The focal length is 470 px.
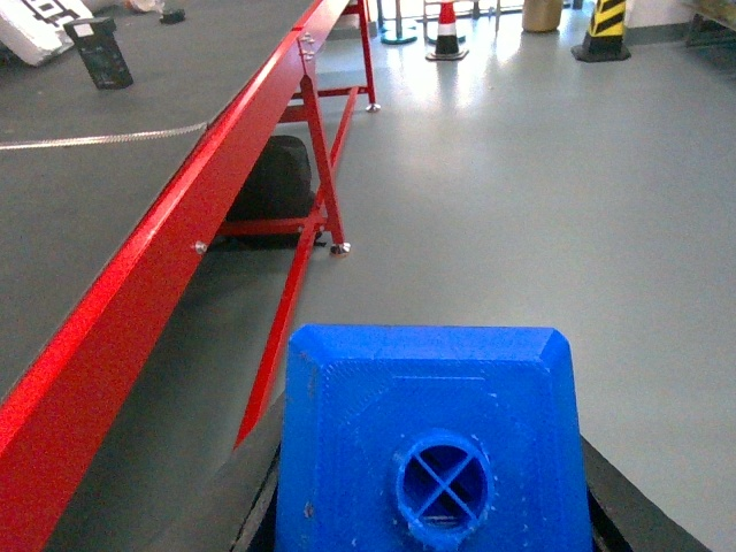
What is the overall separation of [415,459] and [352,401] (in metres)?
0.012

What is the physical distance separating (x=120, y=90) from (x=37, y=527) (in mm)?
926

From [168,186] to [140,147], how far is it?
14.9cm

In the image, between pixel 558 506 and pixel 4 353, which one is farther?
pixel 4 353

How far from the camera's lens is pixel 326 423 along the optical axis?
64 millimetres

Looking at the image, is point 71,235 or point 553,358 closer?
point 553,358

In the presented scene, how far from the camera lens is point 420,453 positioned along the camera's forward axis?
6.3cm

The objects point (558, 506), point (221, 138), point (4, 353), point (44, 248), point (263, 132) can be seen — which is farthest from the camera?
point (263, 132)

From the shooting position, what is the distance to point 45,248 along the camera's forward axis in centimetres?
57.0

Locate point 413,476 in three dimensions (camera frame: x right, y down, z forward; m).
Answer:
(0.005, 0.026, 0.065)

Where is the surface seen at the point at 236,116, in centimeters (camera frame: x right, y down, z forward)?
(-26.3, -31.7, 85.6)

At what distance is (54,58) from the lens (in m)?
1.283

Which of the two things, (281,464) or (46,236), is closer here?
(281,464)

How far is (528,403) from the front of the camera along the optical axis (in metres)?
0.065

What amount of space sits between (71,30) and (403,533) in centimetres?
121.2

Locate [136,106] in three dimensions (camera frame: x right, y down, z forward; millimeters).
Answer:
(-483, -363, 921)

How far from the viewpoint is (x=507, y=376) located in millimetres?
66

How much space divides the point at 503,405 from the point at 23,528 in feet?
1.546

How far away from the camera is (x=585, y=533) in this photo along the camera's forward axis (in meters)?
0.064

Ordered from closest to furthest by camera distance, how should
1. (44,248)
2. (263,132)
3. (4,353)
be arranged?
(4,353) → (44,248) → (263,132)

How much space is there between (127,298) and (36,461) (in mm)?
188

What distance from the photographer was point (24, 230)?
0.614 metres

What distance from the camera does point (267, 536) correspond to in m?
0.066
